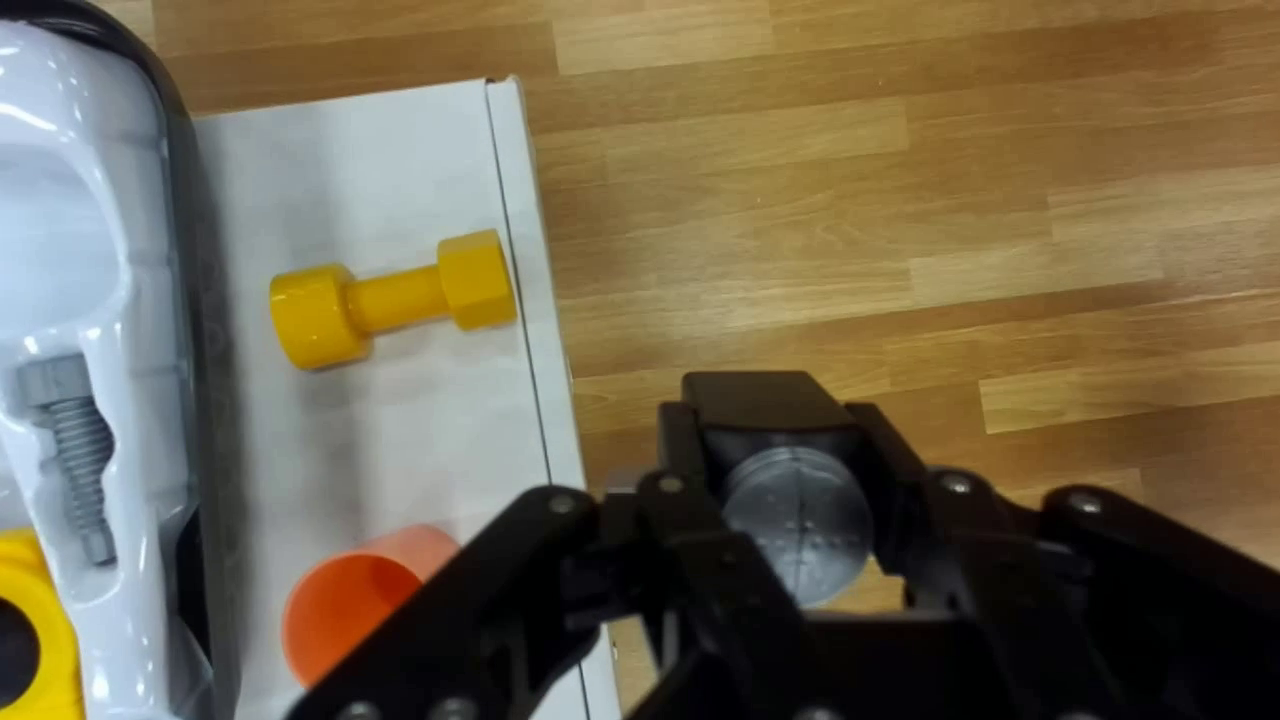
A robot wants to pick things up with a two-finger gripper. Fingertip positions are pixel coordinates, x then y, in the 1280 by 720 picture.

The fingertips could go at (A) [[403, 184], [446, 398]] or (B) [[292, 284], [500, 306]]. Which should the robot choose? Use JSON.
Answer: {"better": "A", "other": "finger_hits_object"}

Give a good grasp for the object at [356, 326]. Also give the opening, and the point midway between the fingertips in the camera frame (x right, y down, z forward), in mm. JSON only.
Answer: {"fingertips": [[392, 243], [422, 358]], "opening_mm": 37, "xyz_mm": [-73, -20, 231]}

